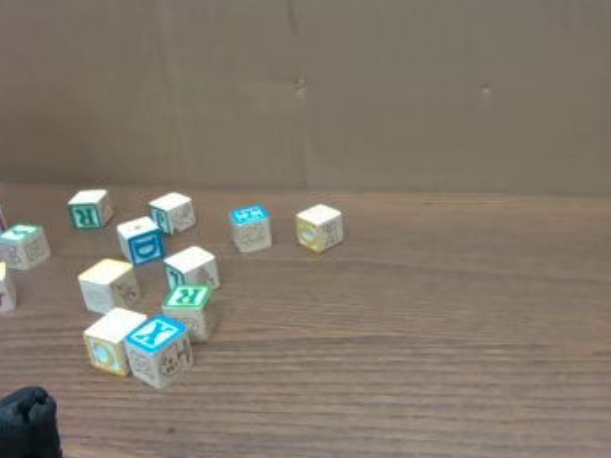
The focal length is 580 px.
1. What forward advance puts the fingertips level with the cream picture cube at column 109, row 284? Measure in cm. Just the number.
29.8
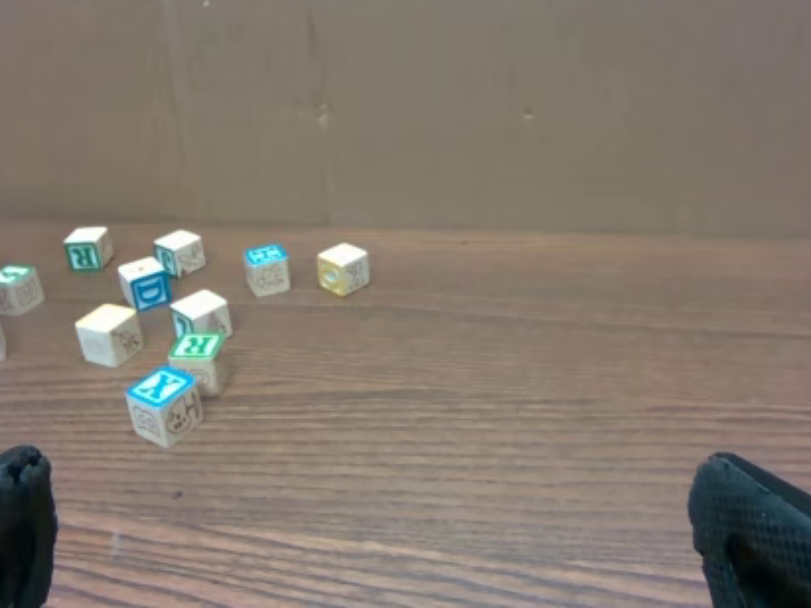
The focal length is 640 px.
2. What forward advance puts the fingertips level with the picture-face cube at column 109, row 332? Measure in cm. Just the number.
29.8
